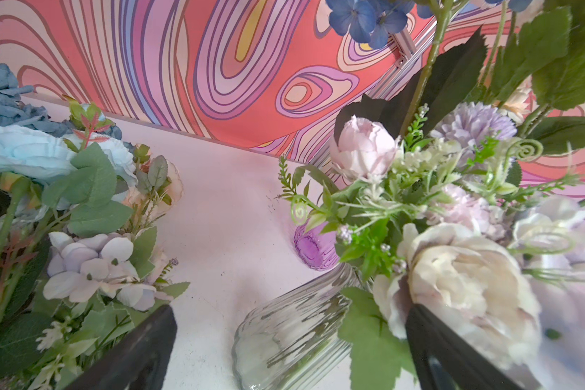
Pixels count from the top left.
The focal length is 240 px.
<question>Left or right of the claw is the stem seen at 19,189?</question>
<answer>Left</answer>
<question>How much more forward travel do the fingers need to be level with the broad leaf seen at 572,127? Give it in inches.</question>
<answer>4.8 in</answer>
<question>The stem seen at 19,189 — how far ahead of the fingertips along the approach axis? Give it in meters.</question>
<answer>0.093 m</answer>
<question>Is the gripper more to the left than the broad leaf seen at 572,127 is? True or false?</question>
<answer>True</answer>
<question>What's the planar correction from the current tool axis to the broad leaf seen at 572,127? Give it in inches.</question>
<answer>Right by 8.8 in, up by 1.6 in</answer>
